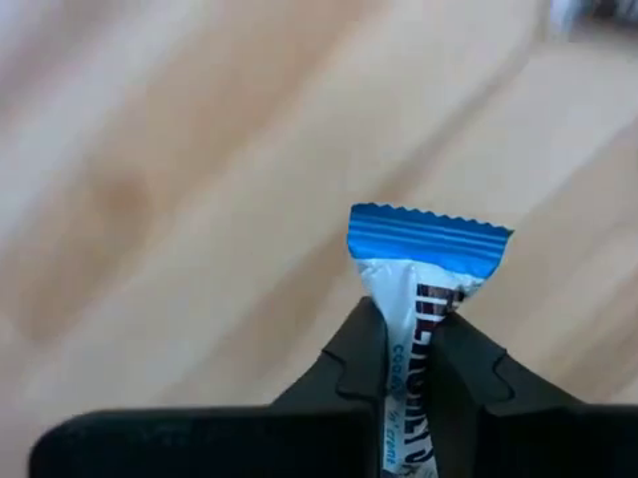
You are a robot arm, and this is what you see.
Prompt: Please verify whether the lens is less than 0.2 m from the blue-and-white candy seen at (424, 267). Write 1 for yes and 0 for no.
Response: 1

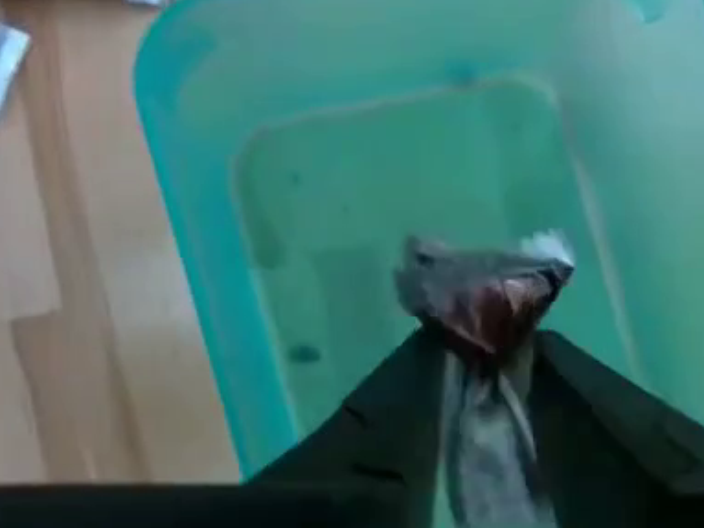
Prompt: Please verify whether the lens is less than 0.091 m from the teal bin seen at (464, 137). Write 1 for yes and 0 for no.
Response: 0

